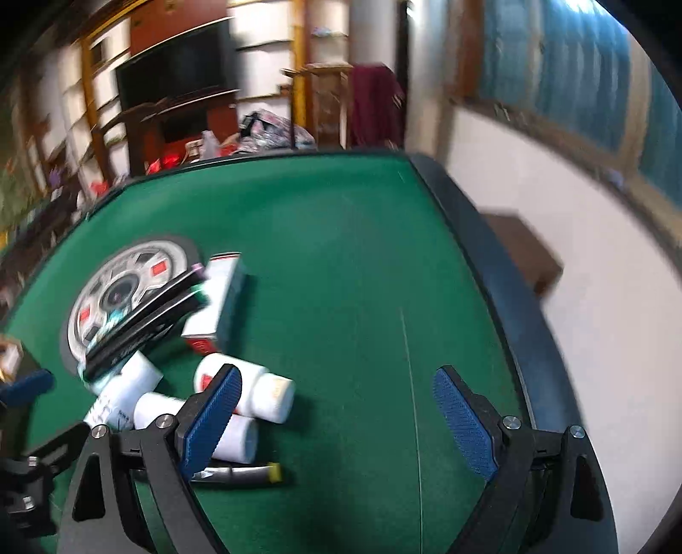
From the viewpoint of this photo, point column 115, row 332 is 0.162 metres away.
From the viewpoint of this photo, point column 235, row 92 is 1.523 metres away.
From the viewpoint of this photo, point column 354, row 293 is 0.235 metres away.
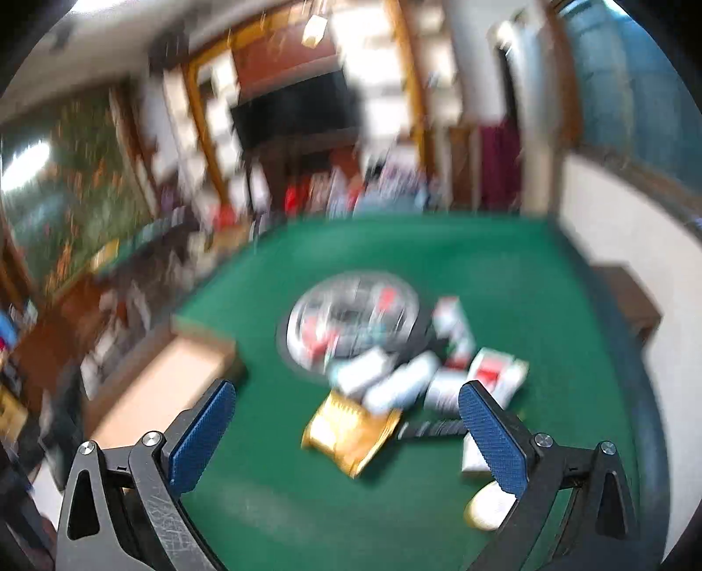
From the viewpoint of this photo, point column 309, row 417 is 0.287 metres away.
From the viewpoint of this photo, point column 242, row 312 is 0.485 metres away.
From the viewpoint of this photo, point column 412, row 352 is 0.296 metres away.
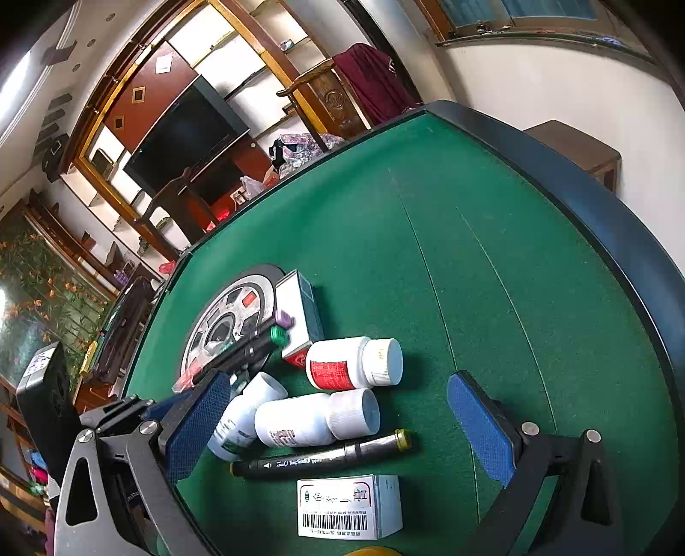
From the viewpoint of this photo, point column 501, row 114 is 1.035 metres away.
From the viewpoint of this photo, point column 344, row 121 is 0.989 metres away.
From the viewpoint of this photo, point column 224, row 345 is 0.293 metres away.
